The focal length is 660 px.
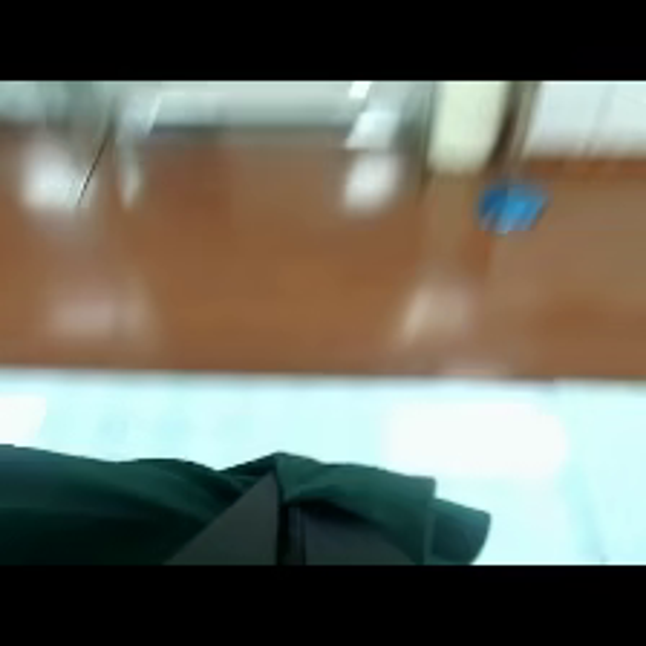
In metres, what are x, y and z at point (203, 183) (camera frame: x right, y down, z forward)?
(-0.135, -0.308, 1.156)

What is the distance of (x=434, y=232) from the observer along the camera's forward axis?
1.056m

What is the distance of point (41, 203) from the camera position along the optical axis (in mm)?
1129

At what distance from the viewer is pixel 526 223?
1.062m

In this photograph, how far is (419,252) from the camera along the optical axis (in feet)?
3.354

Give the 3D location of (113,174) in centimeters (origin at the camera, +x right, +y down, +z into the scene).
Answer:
(-29.7, -32.9, 118.0)

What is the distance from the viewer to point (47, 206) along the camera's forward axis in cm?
112.2

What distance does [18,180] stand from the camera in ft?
3.850

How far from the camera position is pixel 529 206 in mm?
1087

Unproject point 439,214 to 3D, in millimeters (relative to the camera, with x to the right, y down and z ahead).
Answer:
(261, -237, 1084)

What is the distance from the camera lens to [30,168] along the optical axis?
3.925ft

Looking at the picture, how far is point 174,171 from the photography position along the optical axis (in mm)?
1182
